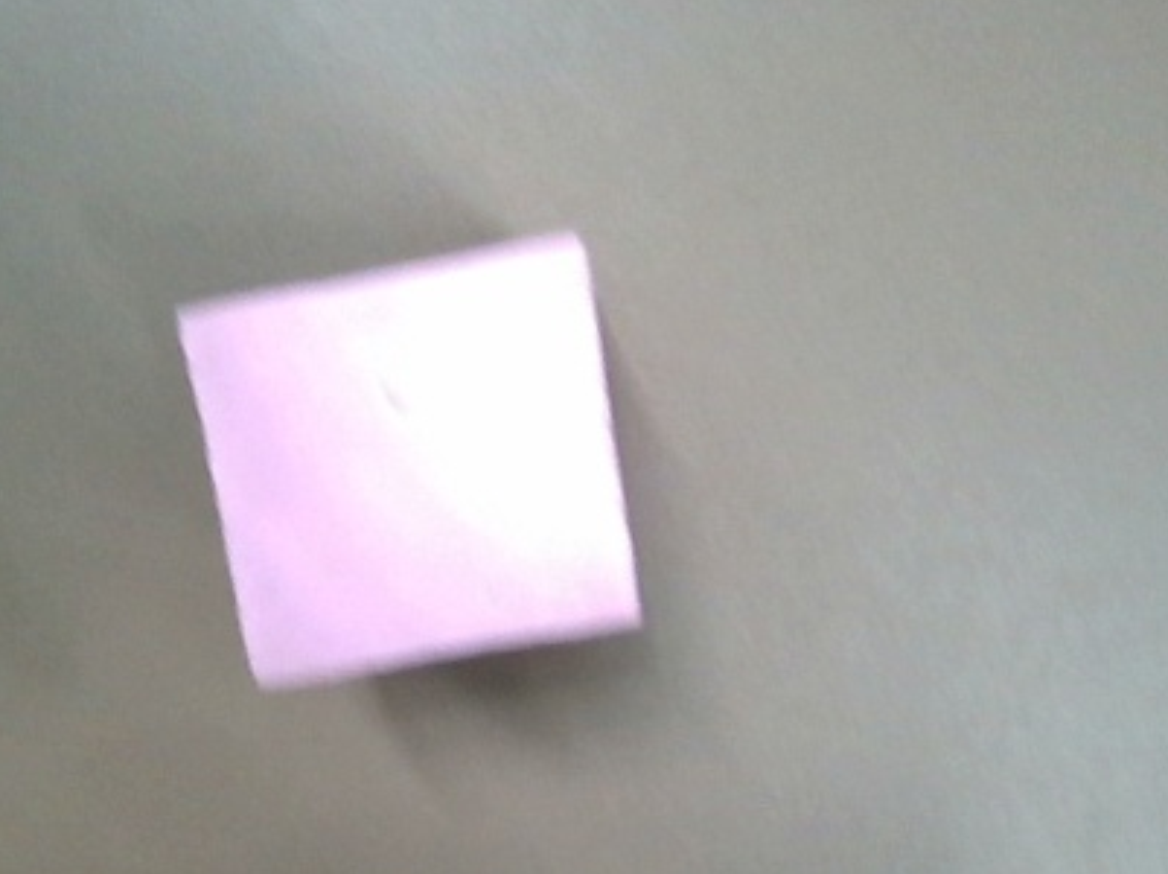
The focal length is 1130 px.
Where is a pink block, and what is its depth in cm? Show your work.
Pixel: (406, 420)
Edge pixels: (218, 503), (610, 428)
Apparent span = sqrt((610 - 218)^2 + (503 - 428)^2) = 399 px
Physical span: about 6.2 cm
Depth = focal length * physical span / apparent span = 1130 * 6.2 / 399 = 17.6 cm
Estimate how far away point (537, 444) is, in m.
0.17
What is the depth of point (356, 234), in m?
0.23
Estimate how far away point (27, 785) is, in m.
0.25
